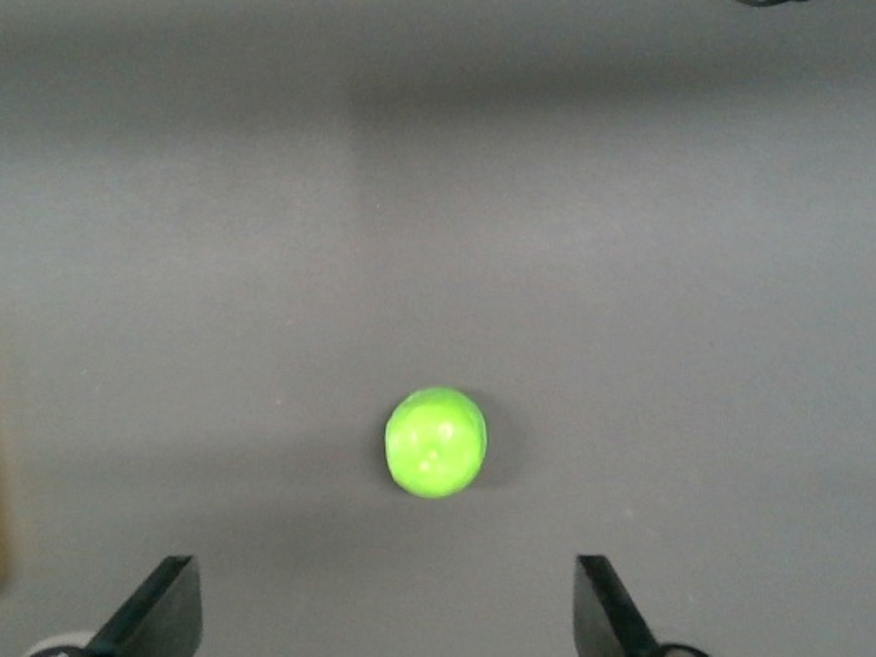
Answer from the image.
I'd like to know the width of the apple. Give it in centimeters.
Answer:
7.4
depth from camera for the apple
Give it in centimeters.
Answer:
44.2
